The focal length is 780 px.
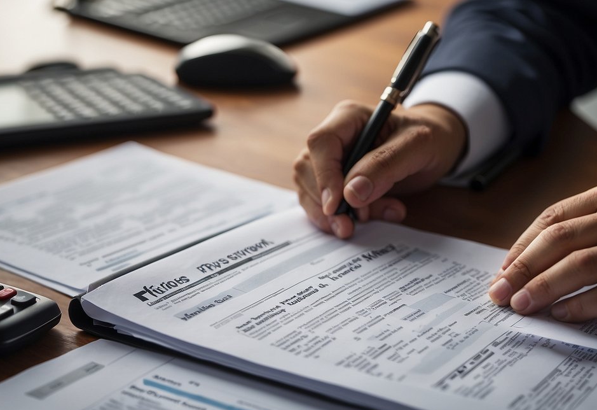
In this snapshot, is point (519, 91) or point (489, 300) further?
point (519, 91)

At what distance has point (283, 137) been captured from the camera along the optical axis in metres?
0.89

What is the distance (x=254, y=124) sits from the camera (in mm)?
919

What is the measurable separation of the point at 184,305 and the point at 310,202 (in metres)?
0.19

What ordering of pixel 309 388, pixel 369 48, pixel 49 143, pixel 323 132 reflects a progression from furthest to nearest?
pixel 369 48 → pixel 49 143 → pixel 323 132 → pixel 309 388

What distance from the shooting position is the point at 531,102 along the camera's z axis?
0.87 m

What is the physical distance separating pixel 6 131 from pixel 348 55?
52 cm

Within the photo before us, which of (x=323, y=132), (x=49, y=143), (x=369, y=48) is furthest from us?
(x=369, y=48)

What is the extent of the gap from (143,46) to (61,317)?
67 cm

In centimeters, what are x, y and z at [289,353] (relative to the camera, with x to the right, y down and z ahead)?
(-1, 9, 48)

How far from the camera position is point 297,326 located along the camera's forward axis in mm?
514

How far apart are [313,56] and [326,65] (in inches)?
1.8

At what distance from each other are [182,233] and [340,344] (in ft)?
0.74

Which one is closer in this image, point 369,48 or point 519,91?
point 519,91

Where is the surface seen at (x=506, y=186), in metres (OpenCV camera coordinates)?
(0.21, -0.02, 0.79)

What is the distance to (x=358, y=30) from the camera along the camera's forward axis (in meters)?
1.25

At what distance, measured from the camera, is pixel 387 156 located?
0.69 meters

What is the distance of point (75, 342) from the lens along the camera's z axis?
518 millimetres

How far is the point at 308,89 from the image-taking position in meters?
1.02

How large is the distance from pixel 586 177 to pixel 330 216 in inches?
12.0

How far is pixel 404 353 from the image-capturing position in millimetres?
485

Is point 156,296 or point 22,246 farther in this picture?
point 22,246

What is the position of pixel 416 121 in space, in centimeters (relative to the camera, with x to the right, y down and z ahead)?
(11, -8, 75)
